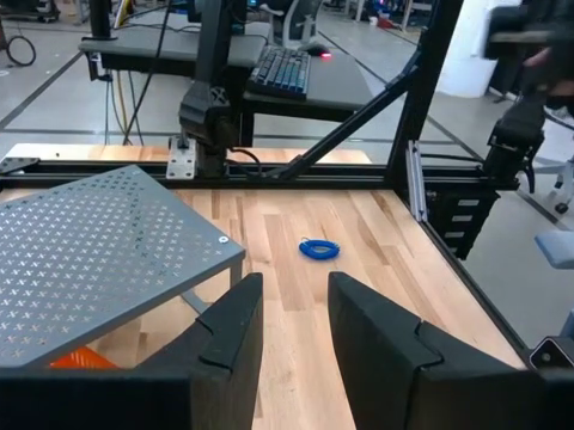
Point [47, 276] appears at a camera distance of 30.5 centimeters.
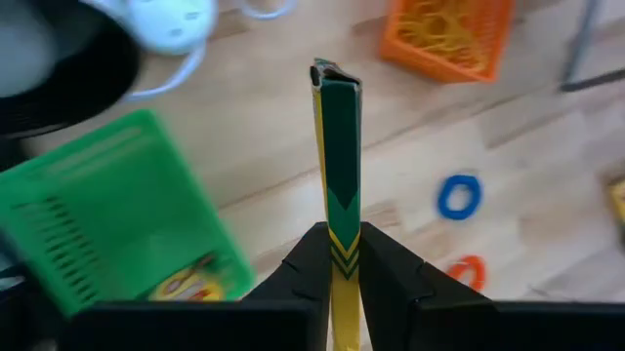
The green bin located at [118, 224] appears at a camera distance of 25.9 centimeters.
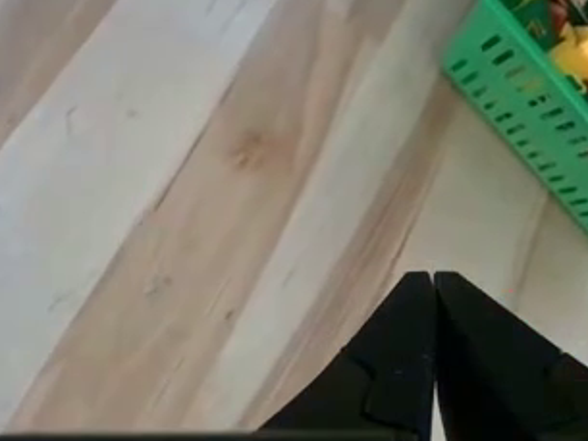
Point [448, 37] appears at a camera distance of 26.4 centimeters.
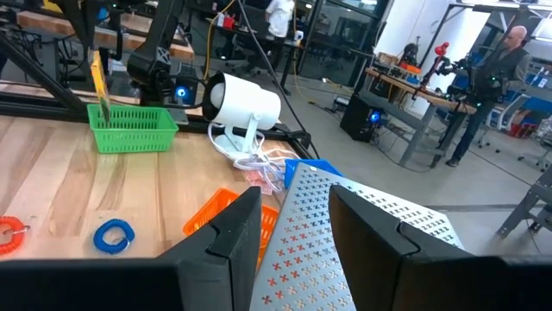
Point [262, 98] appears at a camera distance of 62.0 centimeters.
